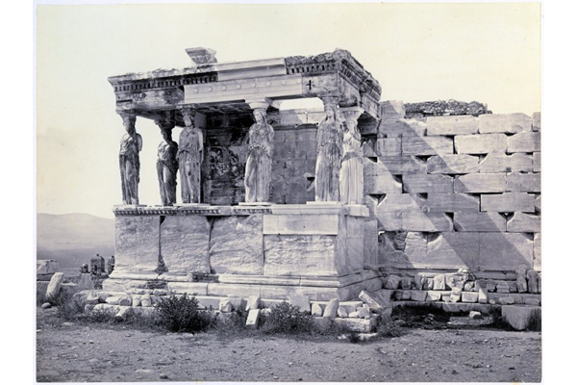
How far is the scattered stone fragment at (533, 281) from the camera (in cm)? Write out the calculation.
Edges: (532, 269), (533, 293)
Physical size ≈ 37.6 cm
Size in pixels = √((533 − 532)² + (293 − 269)²) = 24 px
Focal length ≈ 730 px
Distance from the camera = focal length × physical size ÷ size in pixels = 730 × 37.6 ÷ 24 = 1143.7 cm
